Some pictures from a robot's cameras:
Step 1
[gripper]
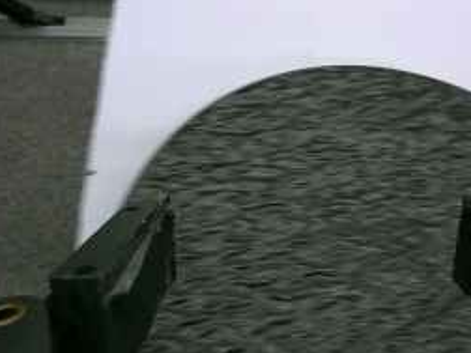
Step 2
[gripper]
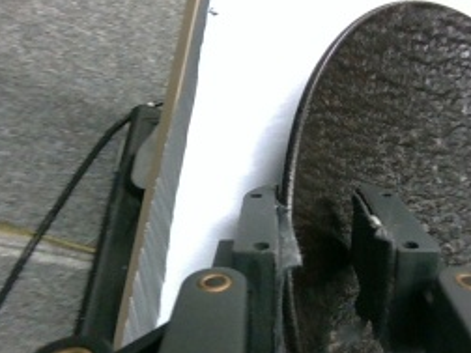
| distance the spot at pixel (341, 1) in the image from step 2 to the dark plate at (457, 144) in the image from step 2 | 3.1 inches |
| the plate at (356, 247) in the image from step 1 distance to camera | 6.2 inches |
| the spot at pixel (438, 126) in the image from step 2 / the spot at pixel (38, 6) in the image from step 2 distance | 25.7 inches |
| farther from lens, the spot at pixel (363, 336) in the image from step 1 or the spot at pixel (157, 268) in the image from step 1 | the spot at pixel (363, 336) in the image from step 1 |
